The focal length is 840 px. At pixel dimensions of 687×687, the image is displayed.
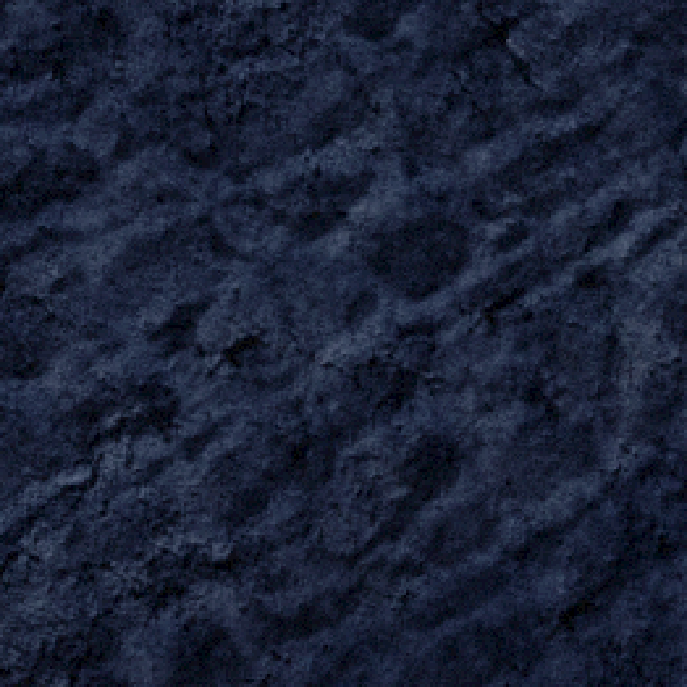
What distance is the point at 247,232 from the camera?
1834mm

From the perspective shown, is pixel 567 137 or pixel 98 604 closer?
pixel 98 604

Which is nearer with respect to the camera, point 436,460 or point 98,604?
point 98,604

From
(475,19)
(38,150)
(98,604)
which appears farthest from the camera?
(475,19)

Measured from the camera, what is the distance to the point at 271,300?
6.11 ft

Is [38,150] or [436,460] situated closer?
[38,150]

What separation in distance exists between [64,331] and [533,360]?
1.08m

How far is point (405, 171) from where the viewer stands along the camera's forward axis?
1935mm

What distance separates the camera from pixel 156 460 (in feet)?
5.94

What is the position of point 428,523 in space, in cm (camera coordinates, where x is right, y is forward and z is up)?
(18, 201, -39)

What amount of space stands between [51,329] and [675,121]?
62.1 inches

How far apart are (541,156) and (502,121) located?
13 cm

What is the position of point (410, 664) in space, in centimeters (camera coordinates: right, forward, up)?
(13, 203, -70)

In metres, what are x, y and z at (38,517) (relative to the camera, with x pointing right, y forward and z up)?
(-0.64, 1.75, -0.36)

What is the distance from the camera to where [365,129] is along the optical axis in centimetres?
190

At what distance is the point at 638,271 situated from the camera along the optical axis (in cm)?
213

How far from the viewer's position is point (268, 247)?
1851mm

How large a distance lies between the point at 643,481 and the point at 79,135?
1.55 meters

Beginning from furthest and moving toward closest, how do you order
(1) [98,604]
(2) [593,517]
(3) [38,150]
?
(2) [593,517]
(1) [98,604]
(3) [38,150]

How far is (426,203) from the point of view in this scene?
195 centimetres

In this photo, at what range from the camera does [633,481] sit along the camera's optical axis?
216 centimetres

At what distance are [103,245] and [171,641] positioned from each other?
2.81 feet

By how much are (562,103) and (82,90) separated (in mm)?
1136
